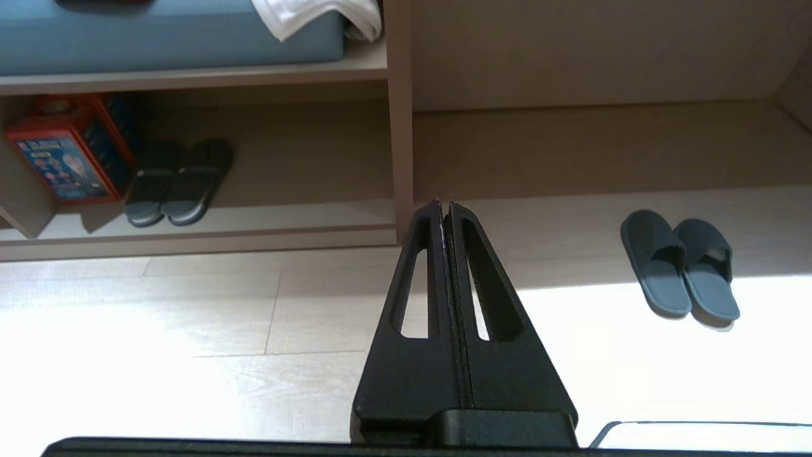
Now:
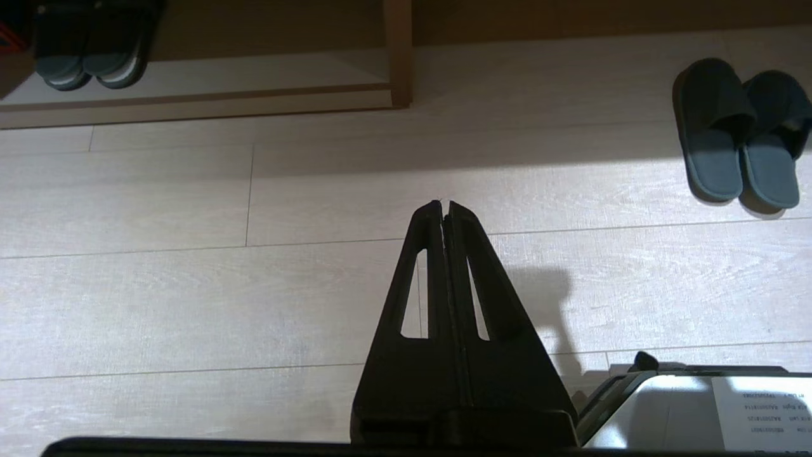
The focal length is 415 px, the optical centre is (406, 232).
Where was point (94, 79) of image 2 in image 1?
[166, 218]
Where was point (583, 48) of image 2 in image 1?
[546, 203]
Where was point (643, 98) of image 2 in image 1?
[598, 238]
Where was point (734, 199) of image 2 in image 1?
[688, 314]
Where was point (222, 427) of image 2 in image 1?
out of view
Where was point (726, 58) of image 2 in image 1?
[656, 210]
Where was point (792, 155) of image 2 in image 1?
[725, 279]
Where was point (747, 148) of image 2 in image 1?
[688, 274]
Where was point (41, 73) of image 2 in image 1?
[127, 214]
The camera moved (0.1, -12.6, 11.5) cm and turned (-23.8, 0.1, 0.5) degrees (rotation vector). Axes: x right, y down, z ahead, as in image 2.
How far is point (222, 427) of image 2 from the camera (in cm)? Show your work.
Match in image 1: out of view, so can't triangulate
Estimated depth: about 61.8 cm
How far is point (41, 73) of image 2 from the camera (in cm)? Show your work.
Match in image 1: (127, 214)
Lens distortion: small
With the camera's turn undone = (127, 214) rotated by (23.8, -0.1, -0.5) degrees = (93, 30)
Shift in x = 93 - 41 = 52 px
Pixels from centre = 93 - 406 = -313 px
Depth = (focal length * move right - pixels from centre * move ahead) / shift = (415 * 0.1 - (-313) * 11.5) / 52 = (41.5 - (-3599.5)) / 52 = 3641 / 52 = 70.0 cm
